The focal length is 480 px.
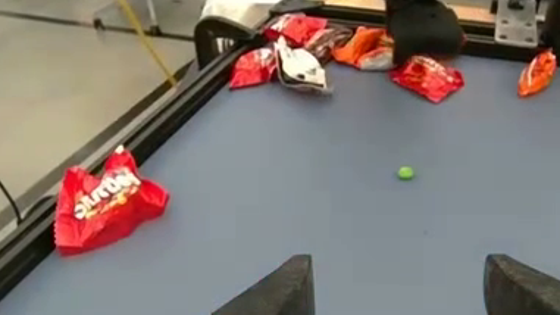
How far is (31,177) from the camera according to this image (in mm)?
1954

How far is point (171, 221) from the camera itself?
371 millimetres

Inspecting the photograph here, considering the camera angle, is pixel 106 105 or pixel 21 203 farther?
pixel 106 105

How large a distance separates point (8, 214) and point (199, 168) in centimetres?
161.2

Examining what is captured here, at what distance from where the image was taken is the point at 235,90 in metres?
0.535

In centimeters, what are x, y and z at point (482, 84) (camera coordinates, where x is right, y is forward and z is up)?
(22.5, 50.9, 8.2)

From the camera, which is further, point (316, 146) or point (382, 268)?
point (316, 146)

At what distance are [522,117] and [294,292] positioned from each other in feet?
1.451

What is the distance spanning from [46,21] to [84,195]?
11.073 feet

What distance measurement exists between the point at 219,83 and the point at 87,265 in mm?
258

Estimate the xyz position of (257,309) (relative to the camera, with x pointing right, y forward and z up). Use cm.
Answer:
(-0.3, 7.6, -2.5)

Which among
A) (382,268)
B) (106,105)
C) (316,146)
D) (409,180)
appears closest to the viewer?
(382,268)

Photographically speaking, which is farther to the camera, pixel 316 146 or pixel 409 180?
pixel 316 146

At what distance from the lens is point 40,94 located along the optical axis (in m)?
2.527

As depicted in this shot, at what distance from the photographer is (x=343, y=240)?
0.337 meters

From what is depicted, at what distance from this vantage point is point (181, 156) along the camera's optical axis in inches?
17.34

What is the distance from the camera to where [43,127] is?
88.87 inches

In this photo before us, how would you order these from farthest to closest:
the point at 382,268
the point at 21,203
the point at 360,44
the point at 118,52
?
the point at 118,52 → the point at 21,203 → the point at 360,44 → the point at 382,268

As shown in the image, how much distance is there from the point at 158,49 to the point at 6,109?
829 mm

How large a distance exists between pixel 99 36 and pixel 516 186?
3087 millimetres

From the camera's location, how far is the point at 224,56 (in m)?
0.569

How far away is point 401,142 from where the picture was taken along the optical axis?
1.413ft

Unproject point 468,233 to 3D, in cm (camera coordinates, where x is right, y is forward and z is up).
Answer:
(13.7, 33.0, -5.5)
